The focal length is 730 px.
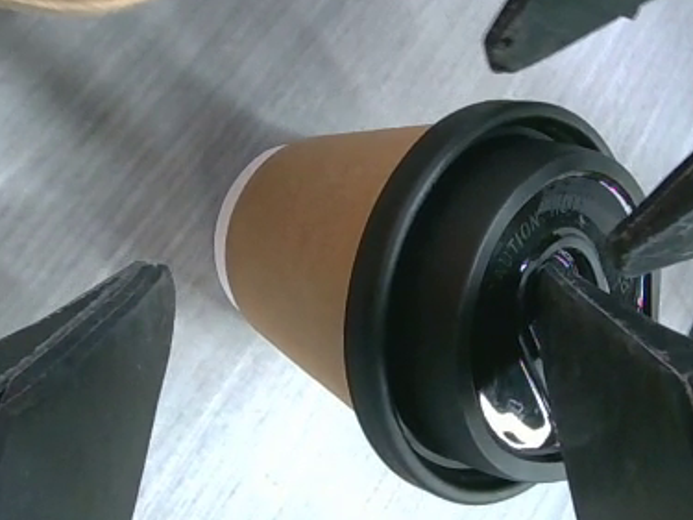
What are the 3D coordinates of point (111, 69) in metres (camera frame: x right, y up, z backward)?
(-0.062, 0.050, -0.189)

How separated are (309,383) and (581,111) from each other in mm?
168

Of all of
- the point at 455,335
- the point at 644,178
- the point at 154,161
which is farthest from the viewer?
the point at 644,178

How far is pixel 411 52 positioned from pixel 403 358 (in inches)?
5.58

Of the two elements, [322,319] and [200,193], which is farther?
[200,193]

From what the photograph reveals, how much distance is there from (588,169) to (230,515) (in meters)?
0.16

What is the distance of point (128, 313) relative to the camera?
4.84 inches

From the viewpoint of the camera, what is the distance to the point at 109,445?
116mm

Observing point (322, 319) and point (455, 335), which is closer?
point (455, 335)

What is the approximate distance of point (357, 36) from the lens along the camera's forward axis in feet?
0.77

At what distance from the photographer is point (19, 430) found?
8.6 centimetres

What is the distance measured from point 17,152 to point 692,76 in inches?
12.75

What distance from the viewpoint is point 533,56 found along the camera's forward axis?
16.8 centimetres

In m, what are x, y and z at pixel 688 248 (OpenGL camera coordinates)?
(0.065, 0.002, -0.136)

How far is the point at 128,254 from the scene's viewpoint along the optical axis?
0.20 metres

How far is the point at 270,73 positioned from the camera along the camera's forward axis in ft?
0.71

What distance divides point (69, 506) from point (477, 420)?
0.07 m

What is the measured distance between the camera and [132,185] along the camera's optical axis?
0.20m

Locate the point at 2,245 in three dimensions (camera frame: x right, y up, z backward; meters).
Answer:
(-0.085, 0.004, -0.182)

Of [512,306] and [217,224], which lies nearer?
[512,306]

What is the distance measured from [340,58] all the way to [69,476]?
165 mm

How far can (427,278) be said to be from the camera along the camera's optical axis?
0.14 meters

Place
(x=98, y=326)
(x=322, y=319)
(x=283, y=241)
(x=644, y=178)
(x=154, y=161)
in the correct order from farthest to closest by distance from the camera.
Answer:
(x=644, y=178) > (x=154, y=161) > (x=283, y=241) > (x=322, y=319) > (x=98, y=326)
